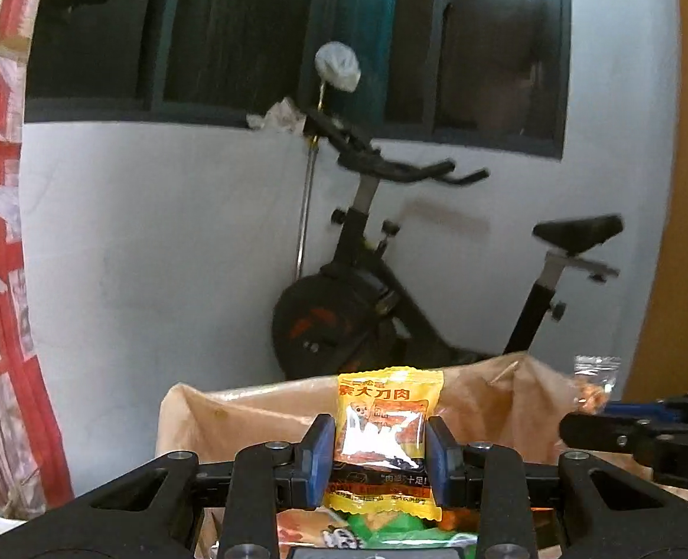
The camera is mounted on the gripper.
closer to viewer the spot at pixel (625, 27) vs the spot at pixel (31, 385): spot at pixel (31, 385)
Euclidean the spot at pixel (148, 178)–the spot at pixel (31, 385) (centimetres): 66.6
the spot at pixel (148, 178) depth estimate (centimetres): 107.9
the spot at pixel (484, 314) camera range (centimetres): 138.8
distance camera to the spot at pixel (15, 190) (centimetres): 53.2
